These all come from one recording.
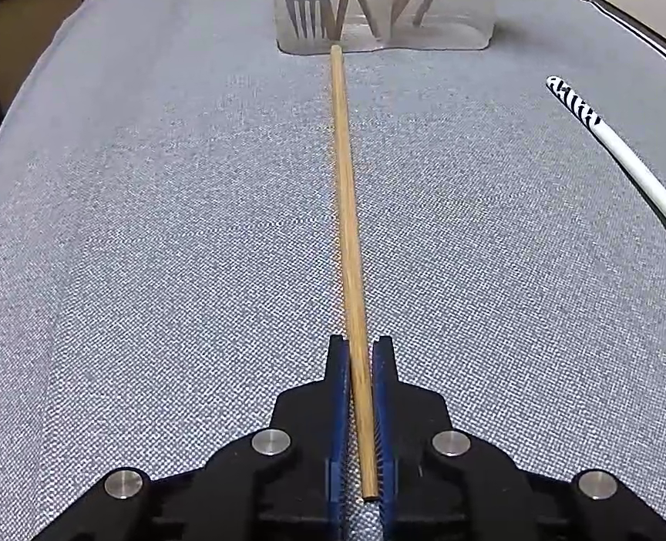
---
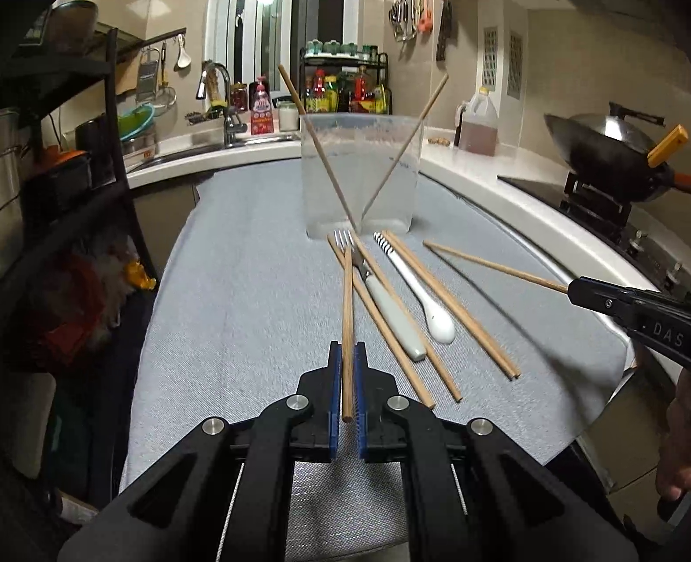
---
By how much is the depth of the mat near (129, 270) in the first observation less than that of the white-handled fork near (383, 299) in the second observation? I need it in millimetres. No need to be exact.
80 mm
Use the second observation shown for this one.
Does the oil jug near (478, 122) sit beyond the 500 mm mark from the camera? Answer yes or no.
yes
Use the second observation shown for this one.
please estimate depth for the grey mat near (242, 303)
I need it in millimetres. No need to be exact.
around 235 mm
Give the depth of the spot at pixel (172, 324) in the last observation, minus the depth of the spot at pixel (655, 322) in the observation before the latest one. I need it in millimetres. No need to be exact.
73 mm
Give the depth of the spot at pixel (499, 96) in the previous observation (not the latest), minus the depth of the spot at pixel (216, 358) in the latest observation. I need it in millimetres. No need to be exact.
45 mm
